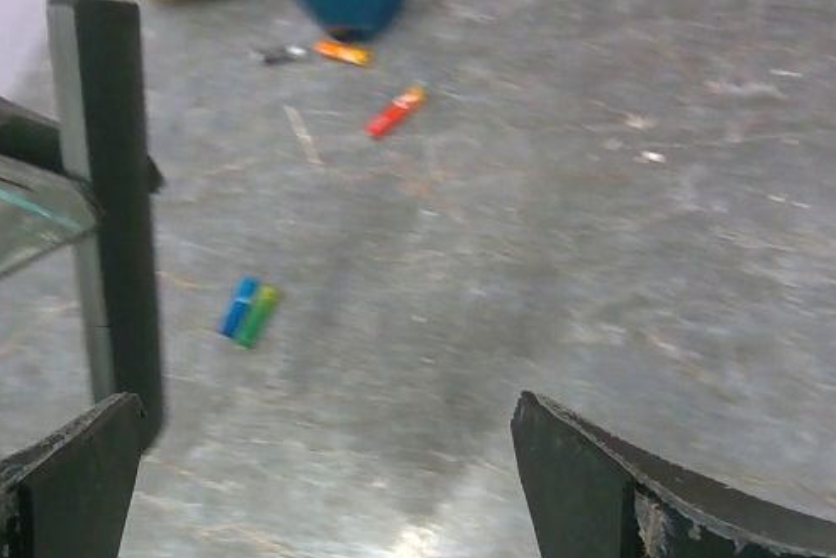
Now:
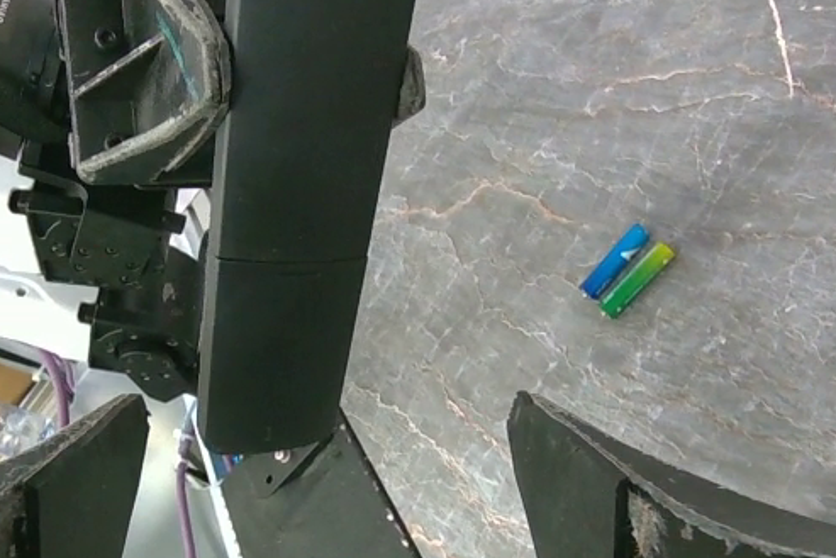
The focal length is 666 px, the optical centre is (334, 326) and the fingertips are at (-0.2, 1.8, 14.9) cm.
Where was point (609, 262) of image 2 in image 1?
[234, 308]
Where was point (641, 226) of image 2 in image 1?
[250, 277]
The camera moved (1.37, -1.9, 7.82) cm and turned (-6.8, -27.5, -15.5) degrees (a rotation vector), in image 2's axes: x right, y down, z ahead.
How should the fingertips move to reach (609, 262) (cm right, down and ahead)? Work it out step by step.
In image 1: (234, 308)
Lens distortion: small, but the point shifts too little to triangulate reliably
Depth ≈ 33.5 cm
Right of the camera = (x − centre x) × depth / focal length = (609 − 334) × 33.5 / 666 = 13.8 cm
Down from the camera = (y − centre y) × depth / focal length = (262 − 326) × 33.5 / 666 = -3.2 cm
From the fingertips = (right, down, depth) − fingertips = (13.8, -3.2, 33.5) − (-0.2, 1.8, 14.9) = (14.0, -5.0, 18.6) cm
Would closing now pinch that exact spot? no
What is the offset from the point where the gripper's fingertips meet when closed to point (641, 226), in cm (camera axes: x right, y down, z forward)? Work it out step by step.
In image 1: (250, 277)
Lens distortion: small, but the point shifts too little to triangulate reliably
Depth ≈ 33.2 cm
Right of the camera ≈ 15.5 cm
Down from the camera ≈ -5.0 cm
From the fingertips = (right, down, depth) − fingertips = (15.5, -5.0, 33.2) − (-0.2, 1.8, 14.9) = (15.7, -6.8, 18.3) cm
Would closing now pinch that exact spot? no
